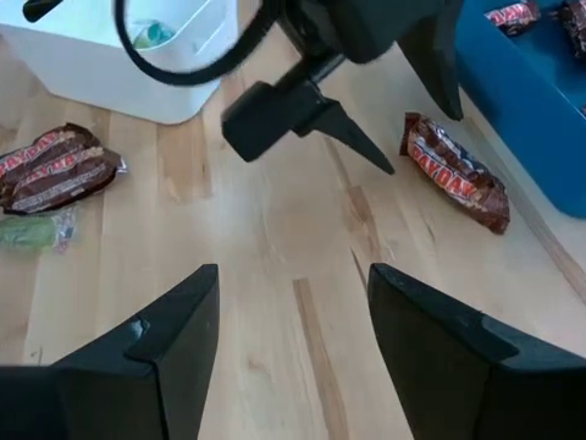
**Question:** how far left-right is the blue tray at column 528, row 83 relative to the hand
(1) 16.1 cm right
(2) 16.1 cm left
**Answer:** 1

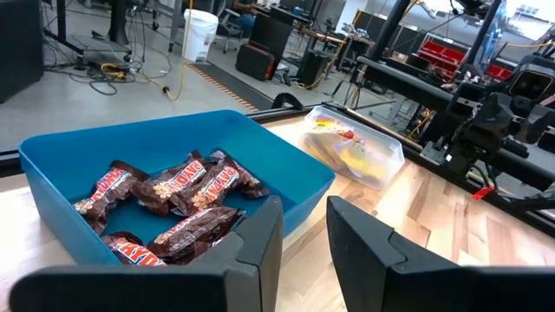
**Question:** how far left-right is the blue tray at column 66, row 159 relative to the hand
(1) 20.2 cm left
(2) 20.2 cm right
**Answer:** 1

